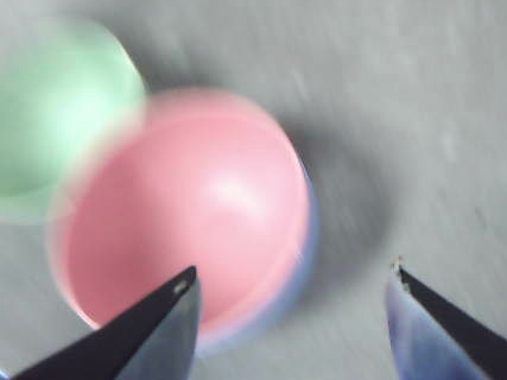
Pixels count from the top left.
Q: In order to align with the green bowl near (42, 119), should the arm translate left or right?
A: Confirmed: left.
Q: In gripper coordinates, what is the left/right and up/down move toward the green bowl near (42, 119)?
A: It's 21.1 cm to the left and 4.6 cm down in the gripper's frame.
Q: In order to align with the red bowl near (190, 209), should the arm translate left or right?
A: Confirmed: left.
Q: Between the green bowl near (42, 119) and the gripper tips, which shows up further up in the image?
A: In the image, the green bowl near (42, 119) appears further up.
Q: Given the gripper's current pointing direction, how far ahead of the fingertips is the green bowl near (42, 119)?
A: It's 32.3 cm.
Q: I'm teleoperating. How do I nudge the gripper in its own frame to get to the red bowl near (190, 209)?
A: In the tool frame, the offset from the fingertips to the red bowl near (190, 209) is 7.5 cm to the left, 9.0 cm down and 23.8 cm forward.
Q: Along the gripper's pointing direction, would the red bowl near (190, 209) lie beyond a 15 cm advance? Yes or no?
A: yes
